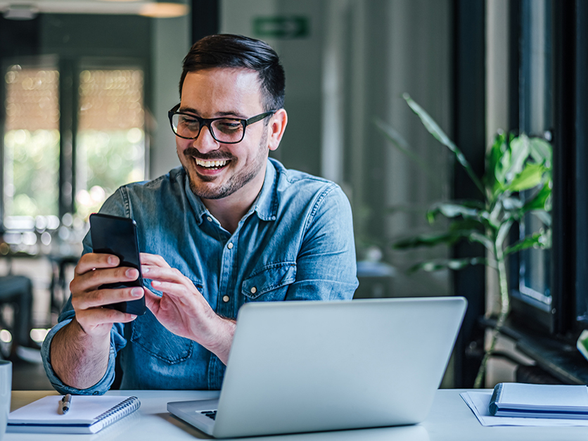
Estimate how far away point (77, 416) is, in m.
1.017
